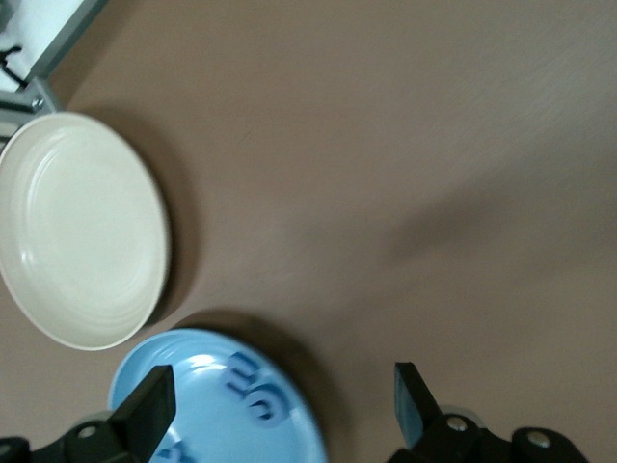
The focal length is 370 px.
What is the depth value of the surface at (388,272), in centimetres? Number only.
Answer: 24.2
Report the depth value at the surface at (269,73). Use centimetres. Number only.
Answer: 25.0
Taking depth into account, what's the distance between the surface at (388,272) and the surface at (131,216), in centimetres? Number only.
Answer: 21.0
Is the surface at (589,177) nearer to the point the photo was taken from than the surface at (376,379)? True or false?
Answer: true
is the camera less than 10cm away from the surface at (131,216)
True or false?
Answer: false
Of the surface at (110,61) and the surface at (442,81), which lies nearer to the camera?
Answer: surface at (442,81)
